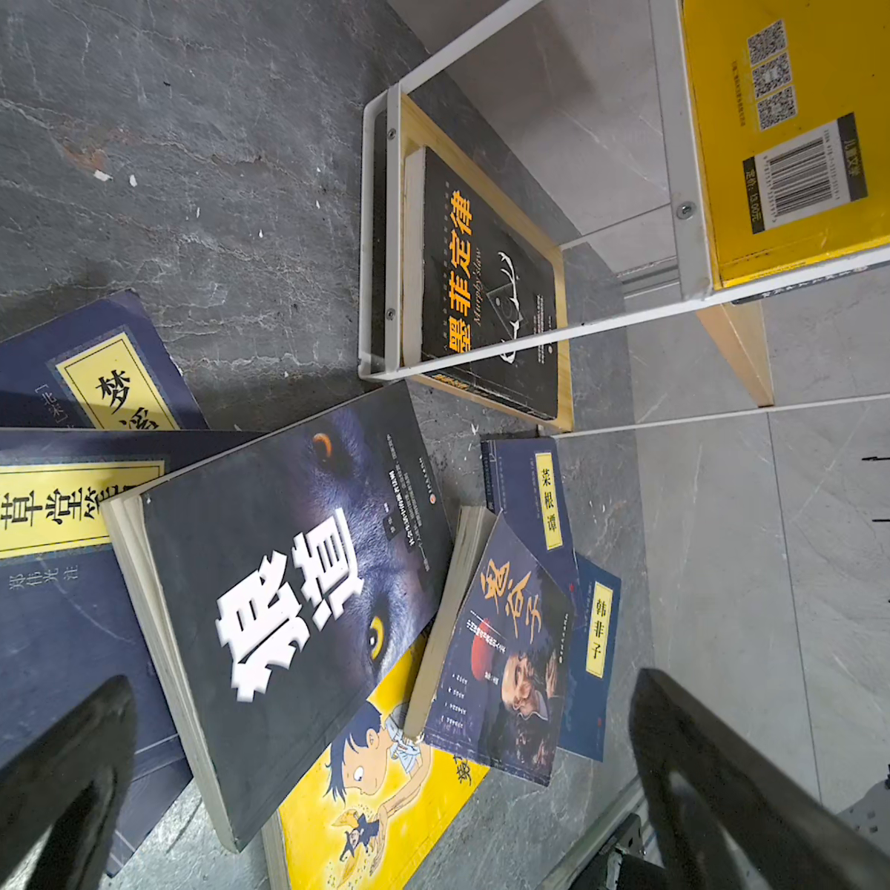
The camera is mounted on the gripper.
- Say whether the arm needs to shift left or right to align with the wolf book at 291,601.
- left
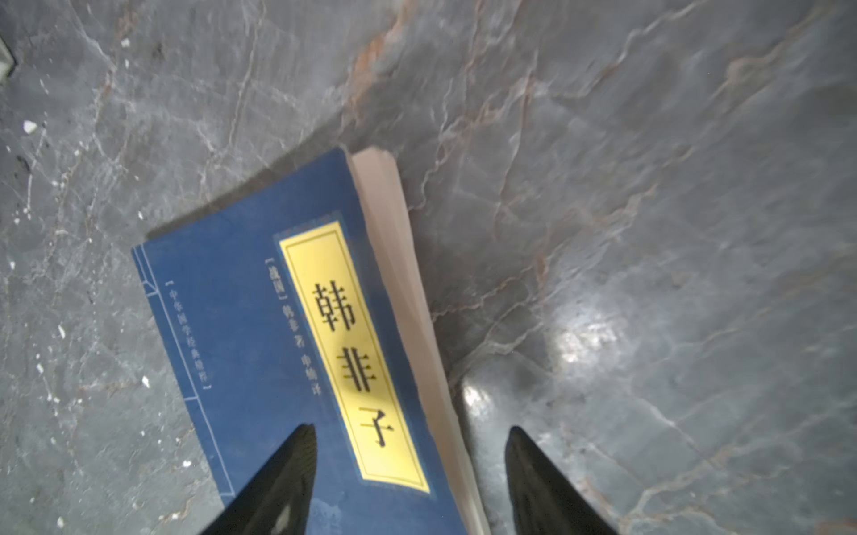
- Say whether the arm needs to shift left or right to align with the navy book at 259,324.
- left
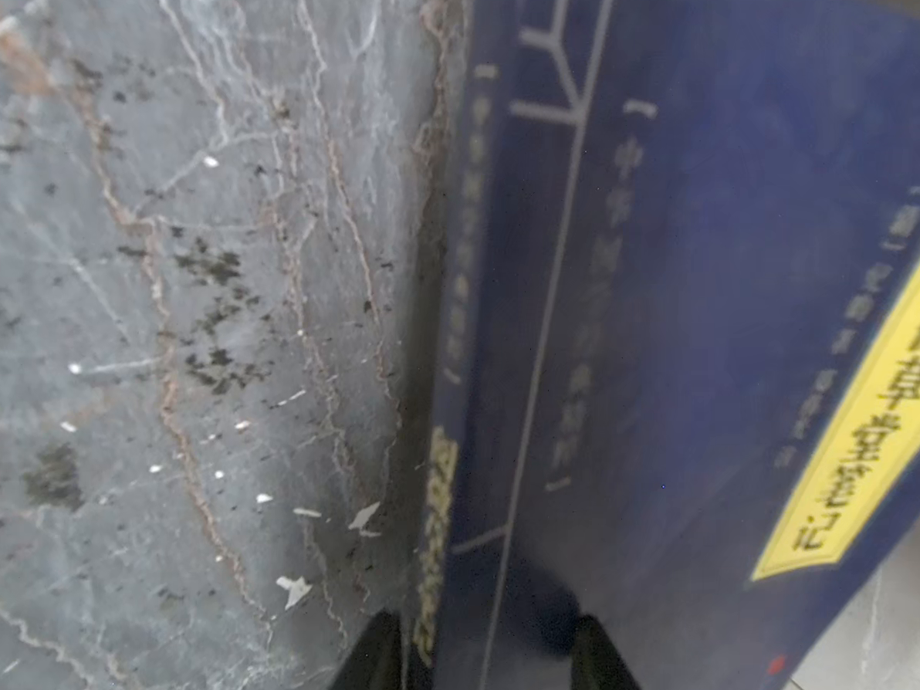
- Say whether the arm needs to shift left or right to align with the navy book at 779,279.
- right
